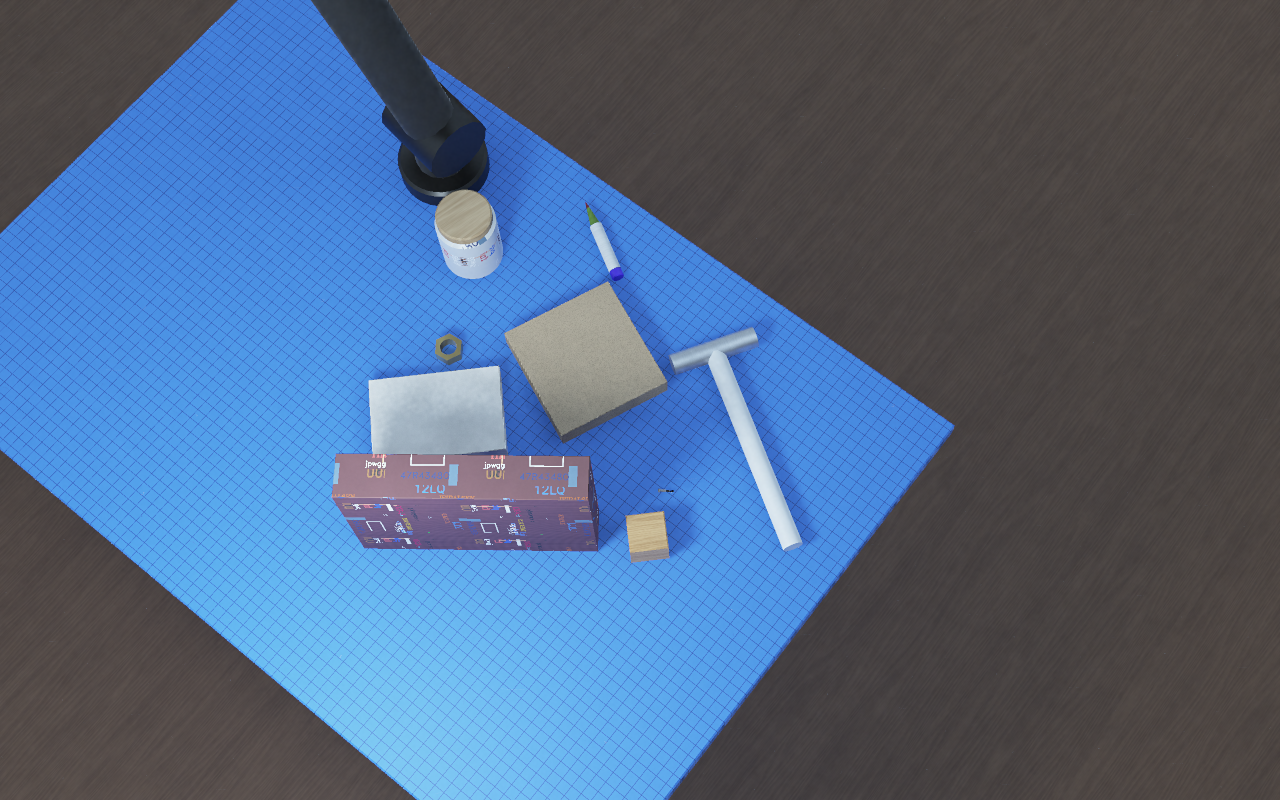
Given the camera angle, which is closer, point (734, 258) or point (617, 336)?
point (617, 336)

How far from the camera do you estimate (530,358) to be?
209.7cm

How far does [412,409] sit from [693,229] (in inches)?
37.17

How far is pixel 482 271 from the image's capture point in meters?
2.152

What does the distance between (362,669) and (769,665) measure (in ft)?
1.569

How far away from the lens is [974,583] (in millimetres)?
2657

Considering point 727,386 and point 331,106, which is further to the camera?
point 331,106

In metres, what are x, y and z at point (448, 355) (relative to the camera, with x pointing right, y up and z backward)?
(-0.239, 0.056, -2.116)

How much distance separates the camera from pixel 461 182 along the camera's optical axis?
218.4 centimetres

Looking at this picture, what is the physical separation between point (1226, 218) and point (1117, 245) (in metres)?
0.194

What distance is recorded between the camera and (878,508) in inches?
80.54

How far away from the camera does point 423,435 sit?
2.068 metres

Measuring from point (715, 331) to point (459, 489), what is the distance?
0.445m

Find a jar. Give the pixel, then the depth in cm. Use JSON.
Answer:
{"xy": [468, 234], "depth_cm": 207.1}

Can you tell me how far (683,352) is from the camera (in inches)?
82.68

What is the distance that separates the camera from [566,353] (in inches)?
82.62

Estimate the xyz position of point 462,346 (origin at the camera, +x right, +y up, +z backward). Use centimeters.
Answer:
(-22.3, 6.7, -213.3)

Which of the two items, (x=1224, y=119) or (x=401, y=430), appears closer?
(x=401, y=430)

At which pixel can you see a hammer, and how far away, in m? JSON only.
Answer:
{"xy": [742, 421], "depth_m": 2.064}
